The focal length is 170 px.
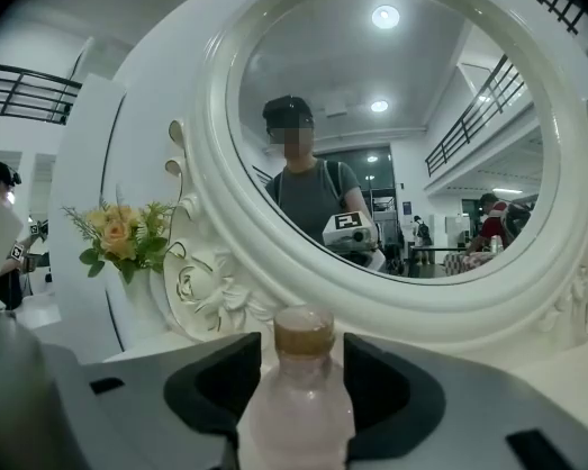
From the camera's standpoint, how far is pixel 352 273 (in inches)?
4.67

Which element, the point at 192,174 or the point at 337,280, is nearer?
the point at 337,280

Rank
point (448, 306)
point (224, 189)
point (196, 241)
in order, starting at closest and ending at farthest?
point (448, 306), point (224, 189), point (196, 241)

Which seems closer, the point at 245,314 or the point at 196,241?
the point at 245,314

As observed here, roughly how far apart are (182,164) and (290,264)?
0.191m

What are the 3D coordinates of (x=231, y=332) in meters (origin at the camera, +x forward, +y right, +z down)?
(0.165, -0.071, 0.106)

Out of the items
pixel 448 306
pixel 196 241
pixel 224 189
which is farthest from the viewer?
pixel 196 241

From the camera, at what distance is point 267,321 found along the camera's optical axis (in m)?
0.151

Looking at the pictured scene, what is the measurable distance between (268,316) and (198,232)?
4.90 inches

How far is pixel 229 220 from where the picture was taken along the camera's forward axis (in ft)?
0.492

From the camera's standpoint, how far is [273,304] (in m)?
0.147

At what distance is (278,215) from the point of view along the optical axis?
0.491 feet

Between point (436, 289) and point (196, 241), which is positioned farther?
point (196, 241)

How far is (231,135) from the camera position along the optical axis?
0.179 m

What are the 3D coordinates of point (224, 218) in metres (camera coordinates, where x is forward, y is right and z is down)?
(0.153, -0.064, -0.016)

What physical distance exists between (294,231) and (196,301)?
0.131m

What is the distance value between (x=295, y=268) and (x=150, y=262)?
0.252 metres

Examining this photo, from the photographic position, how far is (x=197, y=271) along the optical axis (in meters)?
0.163

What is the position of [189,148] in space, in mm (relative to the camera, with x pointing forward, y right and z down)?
(177, -124, -104)

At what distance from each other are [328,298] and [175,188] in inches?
10.25

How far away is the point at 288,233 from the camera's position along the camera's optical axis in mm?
137

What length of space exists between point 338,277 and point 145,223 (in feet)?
0.862

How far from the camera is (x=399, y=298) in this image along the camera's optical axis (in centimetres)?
10.2
